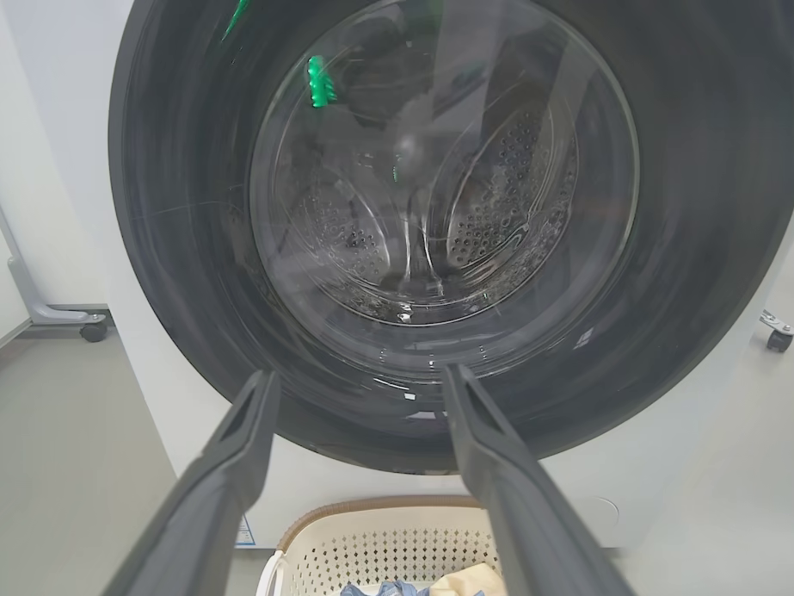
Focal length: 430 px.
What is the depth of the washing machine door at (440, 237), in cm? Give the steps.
Real size ≈ 45.8 cm
Endpoints: (122, 237), (781, 237)
Size in pixels = 781 - 122 = 659 px
Distance from the camera = focal length * real size / size in pixels = 430 * 45.8 / 659 = 29.9 cm
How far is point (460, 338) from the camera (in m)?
0.40
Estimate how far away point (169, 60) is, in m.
0.25
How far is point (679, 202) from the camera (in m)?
0.29
